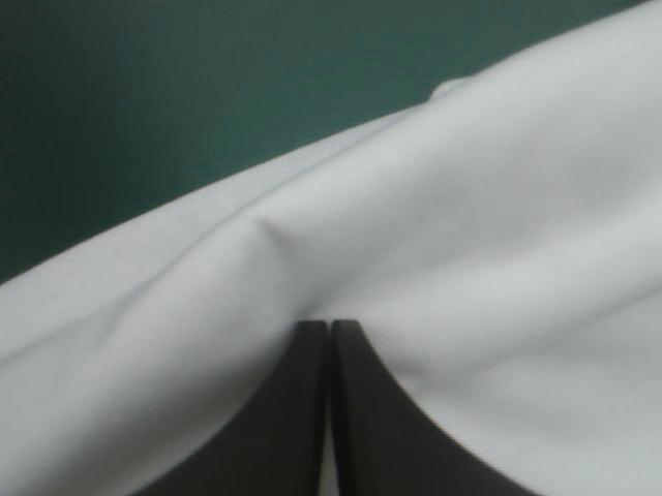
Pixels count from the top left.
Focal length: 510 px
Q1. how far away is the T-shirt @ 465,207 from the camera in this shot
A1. about 120 mm

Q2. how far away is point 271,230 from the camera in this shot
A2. about 111 mm

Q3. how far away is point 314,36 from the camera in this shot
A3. about 129 mm

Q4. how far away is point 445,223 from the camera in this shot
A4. about 120 mm

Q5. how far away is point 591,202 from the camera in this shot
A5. about 125 mm

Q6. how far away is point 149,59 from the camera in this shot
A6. about 125 mm

